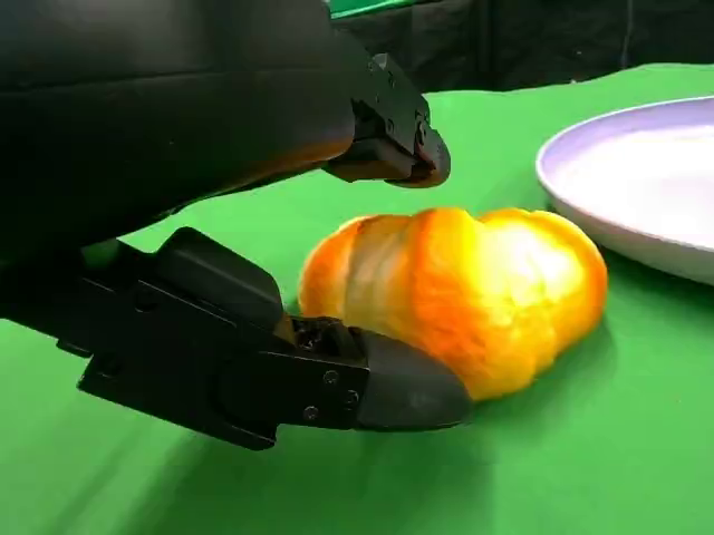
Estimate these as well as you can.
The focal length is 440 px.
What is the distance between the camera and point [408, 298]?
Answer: 12.2 cm from the camera.
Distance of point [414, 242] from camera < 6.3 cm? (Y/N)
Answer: N
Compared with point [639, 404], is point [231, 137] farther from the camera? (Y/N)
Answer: N
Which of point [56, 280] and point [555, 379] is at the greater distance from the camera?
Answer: Point [555, 379], I'd say.
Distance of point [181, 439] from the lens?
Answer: I'd estimate 14.2 cm.
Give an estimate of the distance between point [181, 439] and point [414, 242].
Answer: I'd say 9.8 cm.
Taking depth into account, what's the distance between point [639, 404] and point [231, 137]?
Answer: Roughly 12.9 cm in a straight line.
